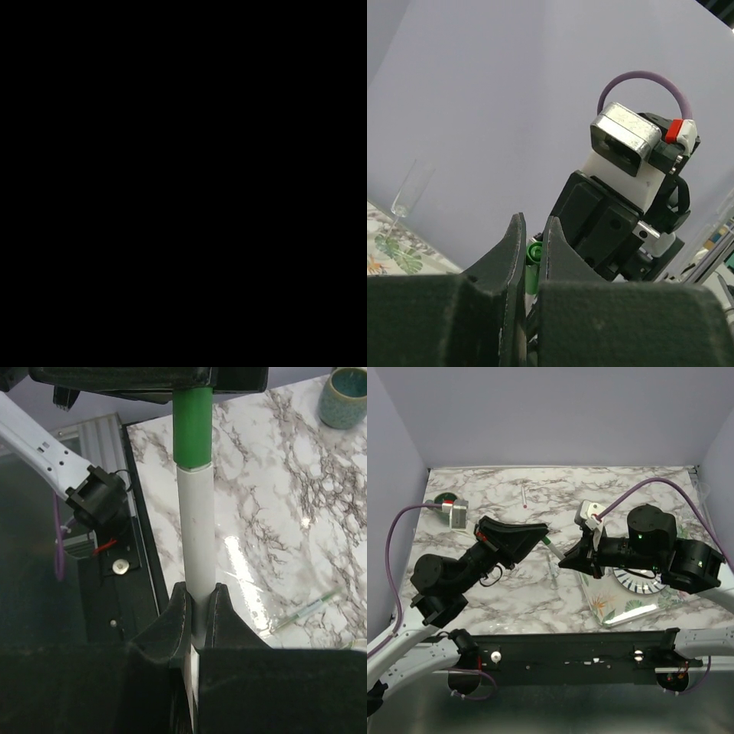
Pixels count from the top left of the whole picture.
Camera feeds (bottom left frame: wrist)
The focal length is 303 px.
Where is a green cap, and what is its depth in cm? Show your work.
Position in the image: (193, 423)
Edges: (172, 429), (211, 429)
Span in the image = 211 − 172 = 39 px
True span ≈ 1.2 cm
Distance = focal length × true span / span in the image = 303 × 1.2 / 39 = 9.3 cm
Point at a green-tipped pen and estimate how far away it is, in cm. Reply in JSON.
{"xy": [307, 610], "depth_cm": 50.7}
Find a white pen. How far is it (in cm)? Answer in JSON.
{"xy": [197, 534], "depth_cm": 11.0}
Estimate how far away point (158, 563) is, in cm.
55.3
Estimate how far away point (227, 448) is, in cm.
64.6
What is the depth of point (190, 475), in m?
0.10
